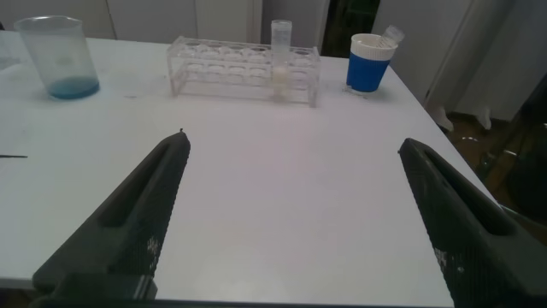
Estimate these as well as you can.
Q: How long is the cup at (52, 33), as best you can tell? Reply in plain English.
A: End to end, the cup at (52, 33) spans about 0.120 metres.
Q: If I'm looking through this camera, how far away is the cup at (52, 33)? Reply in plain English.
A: Looking through the camera, the cup at (52, 33) is about 0.369 metres away.
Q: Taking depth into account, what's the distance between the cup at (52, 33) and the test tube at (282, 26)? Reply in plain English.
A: The actual distance between the cup at (52, 33) and the test tube at (282, 26) is close to 0.314 metres.
